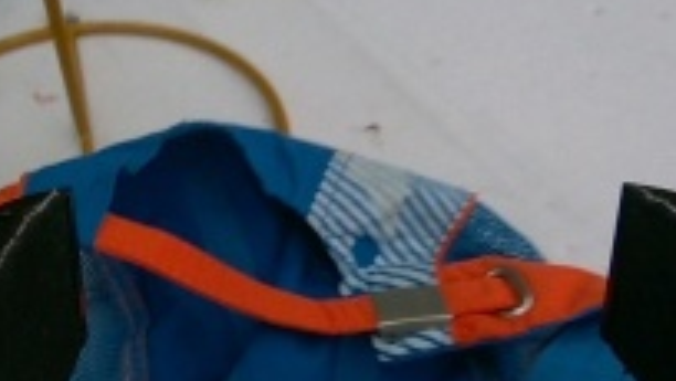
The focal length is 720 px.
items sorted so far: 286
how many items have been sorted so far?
286 items

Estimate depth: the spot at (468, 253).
22.4 cm

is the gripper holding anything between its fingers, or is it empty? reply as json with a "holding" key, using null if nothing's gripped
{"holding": null}

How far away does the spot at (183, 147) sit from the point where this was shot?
21.5 cm

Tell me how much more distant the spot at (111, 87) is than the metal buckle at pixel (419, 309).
10.3 cm

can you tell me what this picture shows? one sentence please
a blue fabric item with an orange strap, metal hardware and a blue-and-white striped patch lies on a pale surface near a yellowish cord, with dark gripper fingers at both sides.

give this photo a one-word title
strap

